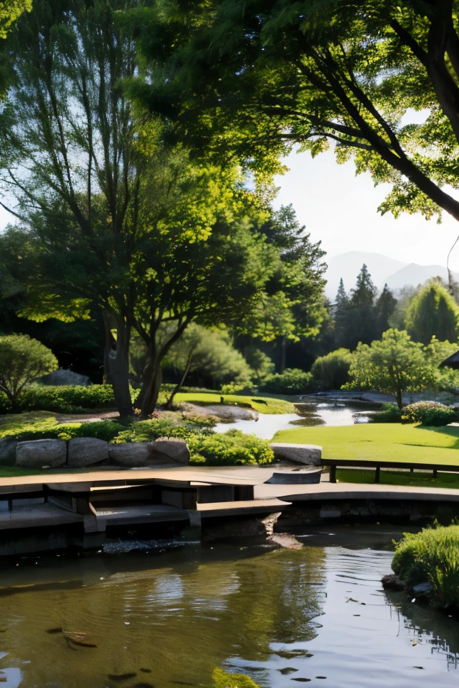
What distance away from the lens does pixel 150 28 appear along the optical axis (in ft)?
31.6

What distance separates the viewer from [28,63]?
18011 mm

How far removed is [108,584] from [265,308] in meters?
15.3

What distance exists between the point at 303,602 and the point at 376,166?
727 centimetres

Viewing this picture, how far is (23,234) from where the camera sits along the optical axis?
2046 cm

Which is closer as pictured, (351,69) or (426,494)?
(351,69)

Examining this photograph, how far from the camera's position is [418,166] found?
11382 mm

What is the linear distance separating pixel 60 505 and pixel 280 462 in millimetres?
6296

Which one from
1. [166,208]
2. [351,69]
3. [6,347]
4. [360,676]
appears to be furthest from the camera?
[6,347]

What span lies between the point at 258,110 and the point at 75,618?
6.99 meters

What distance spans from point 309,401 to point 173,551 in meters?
37.3

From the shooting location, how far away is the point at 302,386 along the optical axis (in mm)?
53998

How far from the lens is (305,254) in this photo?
56.2 m

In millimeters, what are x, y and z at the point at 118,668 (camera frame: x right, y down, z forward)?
(-949, 2749, 5580)

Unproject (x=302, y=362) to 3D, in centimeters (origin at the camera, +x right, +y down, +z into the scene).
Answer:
(694, 177, 6377)

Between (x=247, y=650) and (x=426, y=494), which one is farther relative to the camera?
(x=426, y=494)

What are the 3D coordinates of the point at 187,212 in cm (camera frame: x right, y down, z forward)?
(-123, -383, 1904)

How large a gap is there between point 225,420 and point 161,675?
2265cm

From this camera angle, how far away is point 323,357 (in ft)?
182

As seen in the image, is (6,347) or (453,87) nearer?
(453,87)

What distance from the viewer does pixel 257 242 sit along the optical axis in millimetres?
22782

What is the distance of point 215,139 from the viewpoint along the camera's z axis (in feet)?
32.7

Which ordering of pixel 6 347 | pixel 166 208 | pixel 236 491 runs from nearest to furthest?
pixel 236 491, pixel 166 208, pixel 6 347
